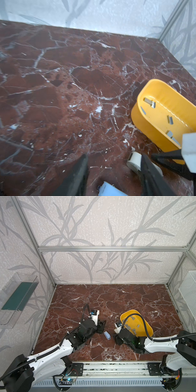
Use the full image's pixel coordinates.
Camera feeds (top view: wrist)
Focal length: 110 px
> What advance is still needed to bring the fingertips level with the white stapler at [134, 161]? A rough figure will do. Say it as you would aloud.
Eight centimetres
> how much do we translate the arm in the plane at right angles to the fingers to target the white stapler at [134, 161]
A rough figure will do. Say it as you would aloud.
Four centimetres to the right / twelve centimetres down
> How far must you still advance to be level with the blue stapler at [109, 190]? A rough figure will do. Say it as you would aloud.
Four centimetres
